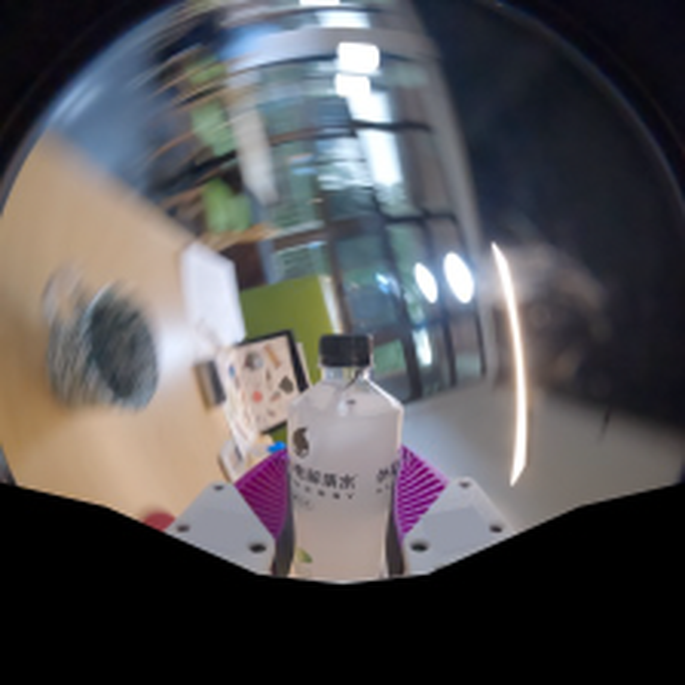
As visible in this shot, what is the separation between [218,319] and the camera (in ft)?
1.884

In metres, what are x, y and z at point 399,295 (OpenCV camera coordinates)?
(0.582, -0.487, 2.772)

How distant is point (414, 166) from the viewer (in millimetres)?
2508

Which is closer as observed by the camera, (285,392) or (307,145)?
(285,392)

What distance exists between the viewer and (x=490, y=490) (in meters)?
1.242

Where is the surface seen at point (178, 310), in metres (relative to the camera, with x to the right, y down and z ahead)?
(-0.277, -0.051, 0.385)

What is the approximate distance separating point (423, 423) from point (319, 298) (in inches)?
67.03

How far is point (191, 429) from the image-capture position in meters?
0.326

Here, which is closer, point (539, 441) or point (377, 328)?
point (539, 441)

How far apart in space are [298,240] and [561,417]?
9.789 feet

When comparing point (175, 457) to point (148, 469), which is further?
point (175, 457)

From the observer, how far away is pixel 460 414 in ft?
7.649

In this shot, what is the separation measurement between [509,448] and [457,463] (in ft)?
1.399

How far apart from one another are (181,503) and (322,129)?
3.301 m

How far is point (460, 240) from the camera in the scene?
2.717 metres

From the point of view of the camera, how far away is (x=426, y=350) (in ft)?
9.511

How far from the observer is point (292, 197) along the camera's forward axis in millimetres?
2470
